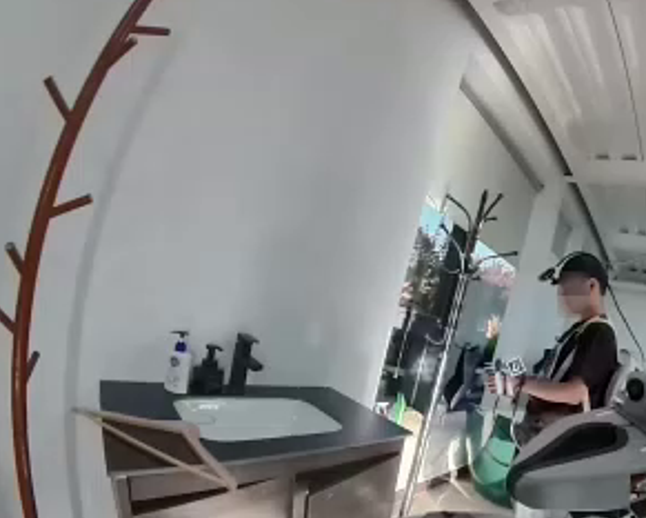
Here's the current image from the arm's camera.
how much farther is the spot at pixel (491, 341) compared to the spot at pixel (449, 212)
A) 0.72 meters
B) 0.21 meters
C) 0.12 meters
D) 0.39 meters
-> D
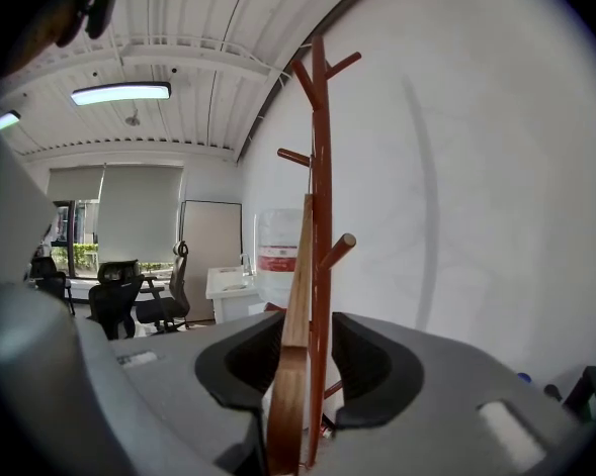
how much farther is the spot at pixel (252, 150) compared to the spot at pixel (406, 180)
A) 1.05 meters
B) 1.75 meters
C) 2.93 meters
D) 4.89 meters
-> B
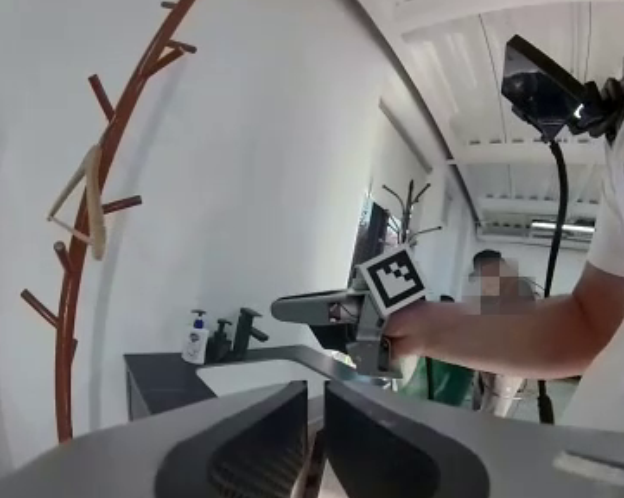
how much farther is the spot at pixel (265, 351) compared to the spot at pixel (384, 478)
A) 1.60 meters
B) 2.66 meters
C) 0.58 meters
D) 0.96 meters
-> D
